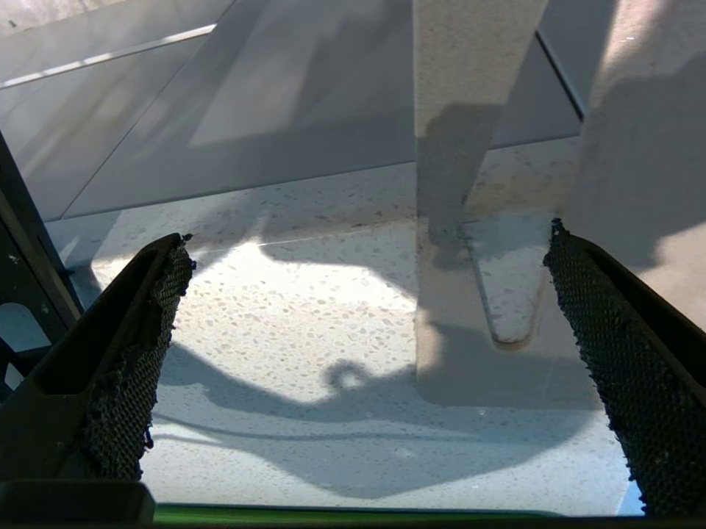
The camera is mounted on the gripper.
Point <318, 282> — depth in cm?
Roughly 20 cm from the viewpoint.
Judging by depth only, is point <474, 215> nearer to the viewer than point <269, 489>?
Yes
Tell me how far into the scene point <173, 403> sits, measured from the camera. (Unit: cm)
Roughly 28 cm.
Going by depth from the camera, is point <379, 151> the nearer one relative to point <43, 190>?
Yes
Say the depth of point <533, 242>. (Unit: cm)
Estimated at 17 cm.
